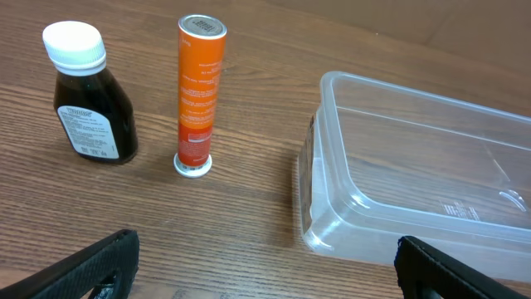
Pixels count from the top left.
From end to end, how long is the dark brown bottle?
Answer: The object referred to as the dark brown bottle is roughly 111 millimeters long.
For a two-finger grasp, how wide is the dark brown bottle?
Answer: Side to side, the width of the dark brown bottle is about 45 millimeters.
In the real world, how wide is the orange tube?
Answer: In reality, the orange tube is 25 millimeters wide.
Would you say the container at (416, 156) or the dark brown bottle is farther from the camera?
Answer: Comparing the dark brown bottle and the container at (416, 156), the more distant object is the container.
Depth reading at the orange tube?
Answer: Relative to the camera, the orange tube sits at a depth of 150 millimeters.
